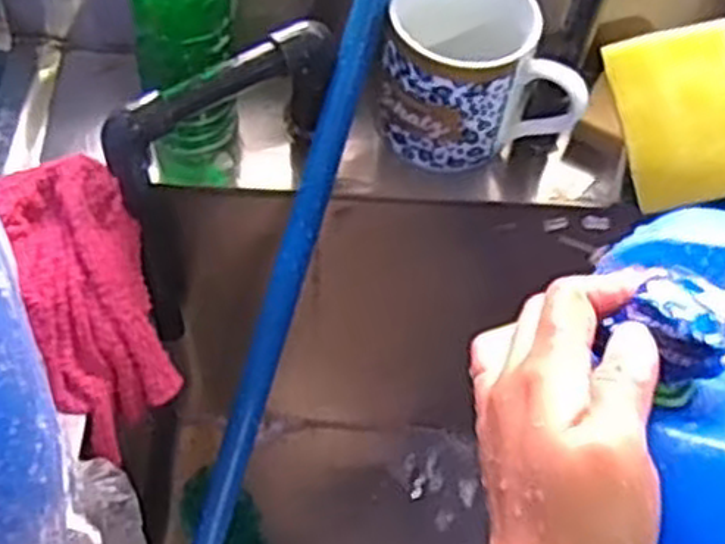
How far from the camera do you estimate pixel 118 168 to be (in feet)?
1.816

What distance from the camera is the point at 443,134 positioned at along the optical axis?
609 mm

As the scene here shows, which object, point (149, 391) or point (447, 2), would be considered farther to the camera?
point (447, 2)

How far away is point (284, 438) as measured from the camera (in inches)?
35.66

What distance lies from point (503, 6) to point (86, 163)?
27.3 centimetres

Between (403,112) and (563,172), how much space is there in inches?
5.27

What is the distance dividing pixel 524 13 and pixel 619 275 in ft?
0.890

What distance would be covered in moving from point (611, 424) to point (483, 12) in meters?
0.355

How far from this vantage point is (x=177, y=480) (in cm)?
85.9

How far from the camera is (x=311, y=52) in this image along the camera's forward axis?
22.94 inches

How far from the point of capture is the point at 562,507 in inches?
12.77

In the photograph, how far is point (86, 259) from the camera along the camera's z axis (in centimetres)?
54.7

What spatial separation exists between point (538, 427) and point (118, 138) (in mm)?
309

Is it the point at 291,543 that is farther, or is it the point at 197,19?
the point at 291,543

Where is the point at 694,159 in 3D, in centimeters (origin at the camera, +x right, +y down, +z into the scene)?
(18.7, -6.4, 57.1)

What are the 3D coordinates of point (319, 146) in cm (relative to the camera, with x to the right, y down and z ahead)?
(-2.7, -7.8, 60.6)

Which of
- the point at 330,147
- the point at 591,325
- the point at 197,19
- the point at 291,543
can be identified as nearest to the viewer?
the point at 591,325

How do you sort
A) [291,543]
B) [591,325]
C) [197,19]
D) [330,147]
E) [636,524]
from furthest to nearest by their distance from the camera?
[291,543], [330,147], [197,19], [591,325], [636,524]

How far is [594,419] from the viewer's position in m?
0.332

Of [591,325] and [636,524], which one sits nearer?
[636,524]

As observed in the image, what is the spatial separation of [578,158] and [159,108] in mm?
288

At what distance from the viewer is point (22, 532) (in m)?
0.346

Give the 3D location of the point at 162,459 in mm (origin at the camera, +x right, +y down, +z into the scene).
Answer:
(-180, 167, 889)
